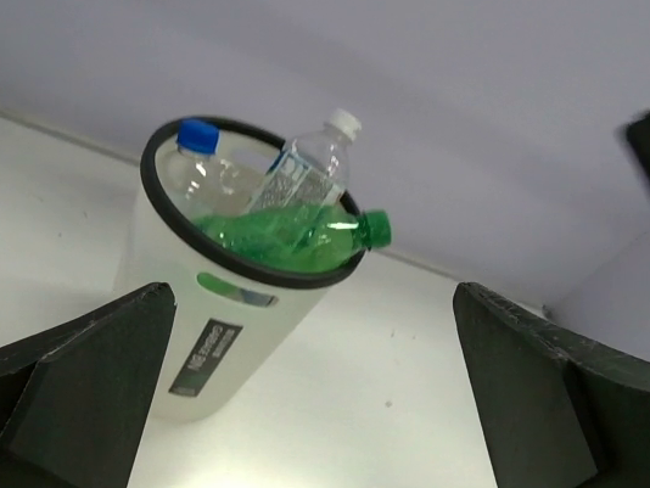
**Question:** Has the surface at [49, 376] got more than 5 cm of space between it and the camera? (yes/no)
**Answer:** Yes.

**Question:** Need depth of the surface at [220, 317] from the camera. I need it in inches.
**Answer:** Approx. 14.2 in.

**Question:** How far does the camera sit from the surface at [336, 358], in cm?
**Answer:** Approx. 64.7 cm.

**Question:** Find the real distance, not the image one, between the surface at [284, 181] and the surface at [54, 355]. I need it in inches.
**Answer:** Approx. 12.7 in.

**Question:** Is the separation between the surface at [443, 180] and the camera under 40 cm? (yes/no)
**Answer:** No.

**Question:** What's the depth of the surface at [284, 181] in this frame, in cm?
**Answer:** Approx. 40.2 cm.

